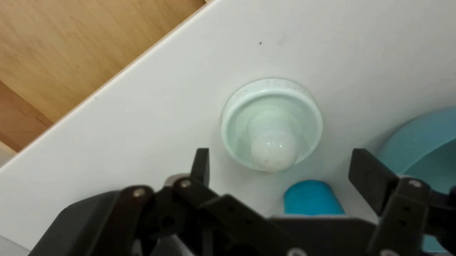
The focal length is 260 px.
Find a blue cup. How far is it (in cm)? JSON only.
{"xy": [313, 198], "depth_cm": 29.5}
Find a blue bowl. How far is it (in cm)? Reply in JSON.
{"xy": [424, 137], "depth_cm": 22.7}
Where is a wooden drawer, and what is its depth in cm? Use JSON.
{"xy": [89, 43], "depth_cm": 40.2}
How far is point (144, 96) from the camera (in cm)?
26.7
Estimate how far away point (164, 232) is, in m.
0.11
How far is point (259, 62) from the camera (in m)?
0.25
